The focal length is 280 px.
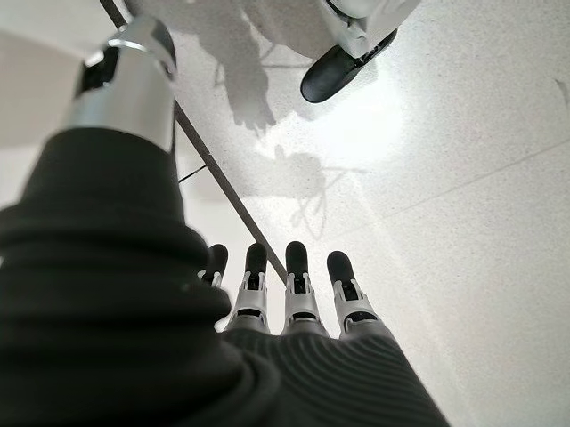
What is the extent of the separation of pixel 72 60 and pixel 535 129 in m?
0.725

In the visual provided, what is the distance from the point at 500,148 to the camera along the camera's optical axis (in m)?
0.525

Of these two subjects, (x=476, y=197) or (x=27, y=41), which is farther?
(x=476, y=197)

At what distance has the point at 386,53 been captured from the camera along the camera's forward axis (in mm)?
499

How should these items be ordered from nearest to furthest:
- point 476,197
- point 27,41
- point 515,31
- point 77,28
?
point 27,41
point 77,28
point 515,31
point 476,197

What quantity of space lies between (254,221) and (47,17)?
45.4 cm

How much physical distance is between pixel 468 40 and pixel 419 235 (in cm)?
35.9

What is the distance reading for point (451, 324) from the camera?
2.023 ft

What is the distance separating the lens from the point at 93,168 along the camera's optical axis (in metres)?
0.060

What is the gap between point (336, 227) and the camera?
61.1 centimetres

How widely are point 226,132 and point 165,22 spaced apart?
21.6cm

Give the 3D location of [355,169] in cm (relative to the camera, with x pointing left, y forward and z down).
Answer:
(-18.2, 56.8, -6.1)

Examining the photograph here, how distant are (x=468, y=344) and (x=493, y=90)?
0.521 m

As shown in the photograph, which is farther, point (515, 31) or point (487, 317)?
point (487, 317)

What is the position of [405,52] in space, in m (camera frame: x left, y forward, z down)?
(-0.242, 0.495, -0.256)

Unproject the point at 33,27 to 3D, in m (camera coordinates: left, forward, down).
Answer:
(0.250, 0.310, -0.187)

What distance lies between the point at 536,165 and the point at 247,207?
0.550 metres

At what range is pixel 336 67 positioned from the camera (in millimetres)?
480

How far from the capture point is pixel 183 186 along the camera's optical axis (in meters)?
0.414

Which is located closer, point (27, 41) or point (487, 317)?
point (27, 41)

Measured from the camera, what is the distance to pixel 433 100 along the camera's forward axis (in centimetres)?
51.3

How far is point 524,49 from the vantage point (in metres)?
0.473

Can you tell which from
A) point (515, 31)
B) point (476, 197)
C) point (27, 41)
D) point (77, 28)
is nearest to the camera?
point (27, 41)
